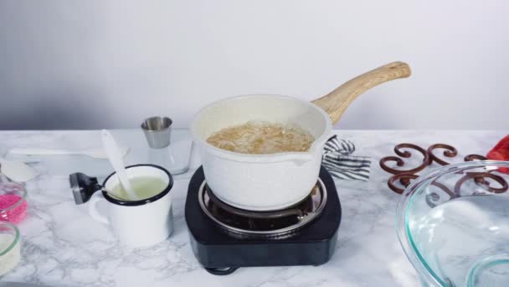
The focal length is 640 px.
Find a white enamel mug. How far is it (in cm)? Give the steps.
Pixel: (136, 212)
Edges: (88, 207), (172, 211)
Size in pixels = sqrt((172 - 88)^2 + (211 - 207)^2) = 84 px
Actual size ≈ 11.4 cm
Distance = focal length * actual size / size in pixels = 640 * 11.4 / 84 = 86.9 cm
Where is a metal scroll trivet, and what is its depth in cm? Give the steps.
Pixel: (427, 162)
Edges: (380, 162), (506, 182)
Size in pixels = sqrt((506 - 380)^2 + (182 - 162)^2) = 128 px
Actual size ≈ 20.1 cm
Distance = focal length * actual size / size in pixels = 640 * 20.1 / 128 = 100.5 cm
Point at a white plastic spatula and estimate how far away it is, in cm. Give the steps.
Pixel: (116, 162)
Edges: (103, 129), (133, 199)
Size in pixels = sqrt((133 - 103)^2 + (199 - 129)^2) = 76 px
Actual size ≈ 10.3 cm
Distance = focal length * actual size / size in pixels = 640 * 10.3 / 76 = 86.7 cm
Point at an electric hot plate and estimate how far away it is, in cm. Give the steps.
Pixel: (262, 230)
Edges: (190, 232), (337, 226)
Size in pixels = sqrt((337 - 190)^2 + (232 - 226)^2) = 147 px
Actual size ≈ 19.1 cm
Distance = focal length * actual size / size in pixels = 640 * 19.1 / 147 = 83.2 cm
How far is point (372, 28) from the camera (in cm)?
137.7
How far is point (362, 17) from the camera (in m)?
1.364
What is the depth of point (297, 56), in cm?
142.1
